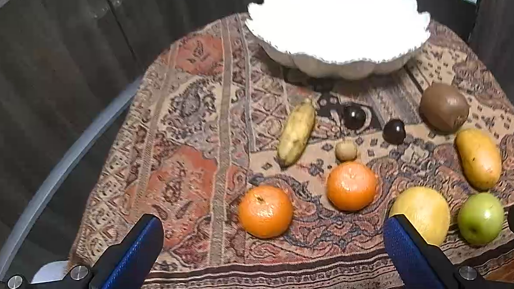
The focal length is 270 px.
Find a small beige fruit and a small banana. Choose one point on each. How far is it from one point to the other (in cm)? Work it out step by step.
Small beige fruit: at (346, 150), depth ≈ 26.9 cm
Small banana: at (297, 132), depth ≈ 28.4 cm
Offset across the image ≈ 5.3 cm
Depth offset = 28.4 − 26.9 = 1.5 cm
Total distance = √(offset across the image² + depth offset²) = √(5.3² + 1.5²) = 5.5 cm
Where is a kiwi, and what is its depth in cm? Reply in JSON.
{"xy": [443, 106], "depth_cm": 25.6}
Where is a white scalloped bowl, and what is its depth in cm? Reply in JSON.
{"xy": [338, 27], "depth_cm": 44.0}
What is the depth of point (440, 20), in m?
0.491
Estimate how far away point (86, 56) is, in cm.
40.2
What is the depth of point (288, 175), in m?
0.278
